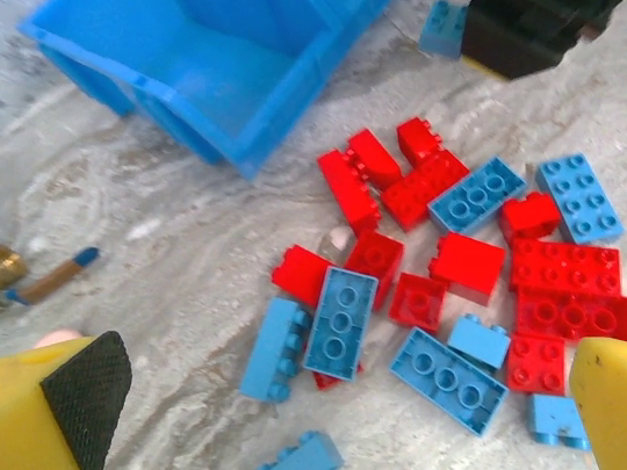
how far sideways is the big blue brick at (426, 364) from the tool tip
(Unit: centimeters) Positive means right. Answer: 5.3
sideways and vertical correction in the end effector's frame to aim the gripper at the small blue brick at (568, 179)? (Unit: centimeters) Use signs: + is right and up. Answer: (15.7, -5.6)
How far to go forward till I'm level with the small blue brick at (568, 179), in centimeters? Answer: 22.2
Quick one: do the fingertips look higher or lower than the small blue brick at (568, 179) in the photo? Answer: lower
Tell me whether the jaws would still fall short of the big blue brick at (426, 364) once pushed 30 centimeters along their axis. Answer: no
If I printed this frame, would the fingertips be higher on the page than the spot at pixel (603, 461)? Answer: yes
